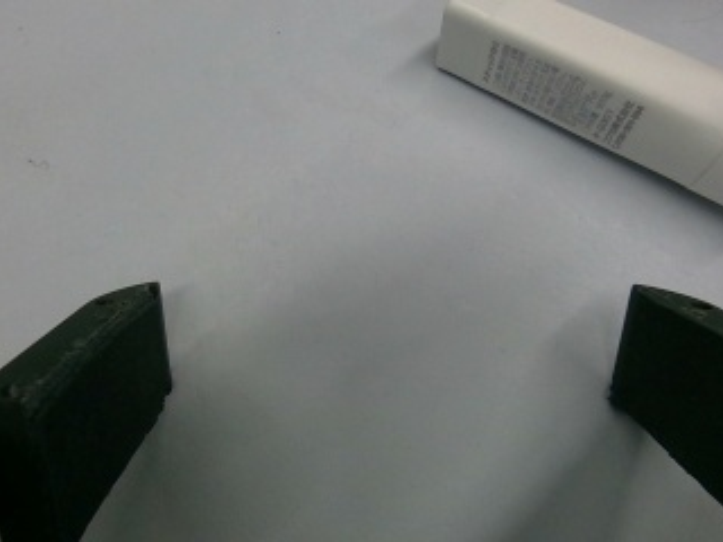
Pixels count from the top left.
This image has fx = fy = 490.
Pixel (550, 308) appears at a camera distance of 10.9 cm.
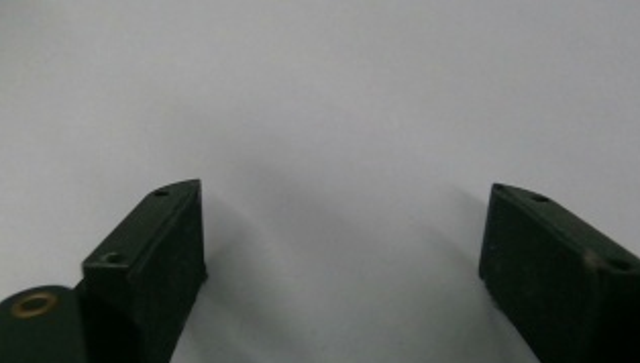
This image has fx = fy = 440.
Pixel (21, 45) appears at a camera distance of 13.6 cm.
